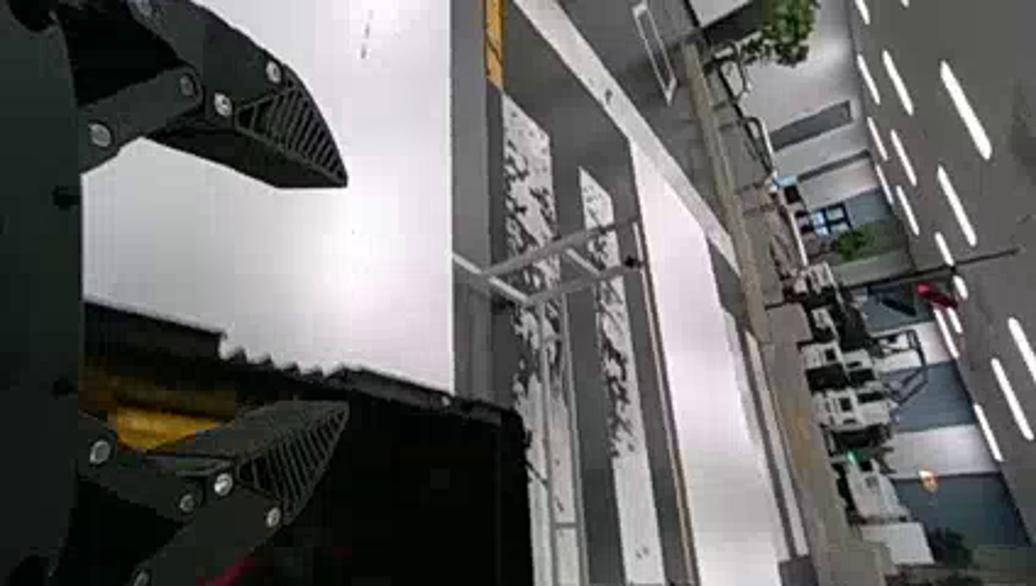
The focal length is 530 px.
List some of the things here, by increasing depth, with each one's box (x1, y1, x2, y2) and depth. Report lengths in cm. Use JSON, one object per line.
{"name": "green potted plant", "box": [926, 527, 972, 569], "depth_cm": 933.8}
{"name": "green potted plant", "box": [831, 230, 875, 261], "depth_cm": 1118.9}

